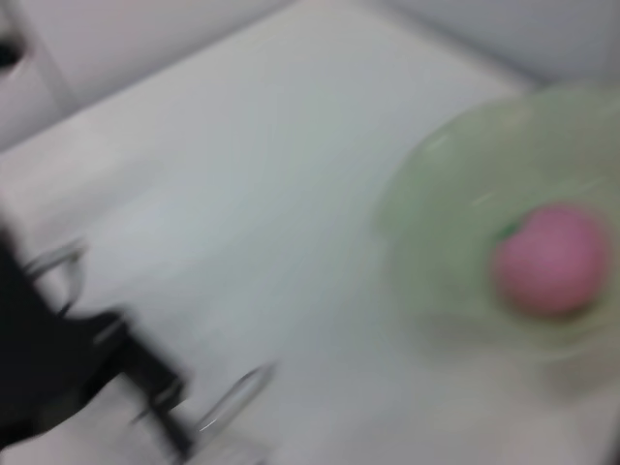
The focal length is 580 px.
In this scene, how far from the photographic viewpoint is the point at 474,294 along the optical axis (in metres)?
0.380

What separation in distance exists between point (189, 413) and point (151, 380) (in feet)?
0.401

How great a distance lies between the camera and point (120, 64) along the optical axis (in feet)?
2.302

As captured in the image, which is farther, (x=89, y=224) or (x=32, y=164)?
(x=32, y=164)

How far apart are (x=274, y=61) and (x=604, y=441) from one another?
0.506 meters

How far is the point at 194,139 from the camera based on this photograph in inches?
23.46

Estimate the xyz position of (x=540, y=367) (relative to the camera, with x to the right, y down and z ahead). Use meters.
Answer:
(0.130, 0.078, 0.343)

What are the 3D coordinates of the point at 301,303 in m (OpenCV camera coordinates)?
(-0.010, 0.050, 0.417)

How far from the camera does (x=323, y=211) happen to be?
0.477 metres

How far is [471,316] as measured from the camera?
37.3 centimetres

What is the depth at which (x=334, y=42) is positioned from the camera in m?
0.658

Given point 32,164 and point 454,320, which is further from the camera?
point 32,164

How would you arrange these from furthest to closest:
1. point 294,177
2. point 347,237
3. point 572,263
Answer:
1. point 294,177
2. point 347,237
3. point 572,263

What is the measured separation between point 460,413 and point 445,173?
0.166m

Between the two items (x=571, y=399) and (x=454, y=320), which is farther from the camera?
(x=454, y=320)

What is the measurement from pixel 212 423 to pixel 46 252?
0.863ft

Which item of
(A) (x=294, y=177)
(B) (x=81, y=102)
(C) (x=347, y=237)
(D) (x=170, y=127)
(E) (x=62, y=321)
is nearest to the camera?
(E) (x=62, y=321)

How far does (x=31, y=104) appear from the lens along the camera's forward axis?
681 millimetres

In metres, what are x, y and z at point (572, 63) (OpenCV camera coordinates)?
(0.202, -0.135, 0.468)

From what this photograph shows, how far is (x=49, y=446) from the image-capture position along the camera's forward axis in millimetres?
386

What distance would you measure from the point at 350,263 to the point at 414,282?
0.175ft

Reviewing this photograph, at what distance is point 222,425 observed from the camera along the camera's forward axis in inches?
14.29

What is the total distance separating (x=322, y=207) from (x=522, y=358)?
0.200 meters
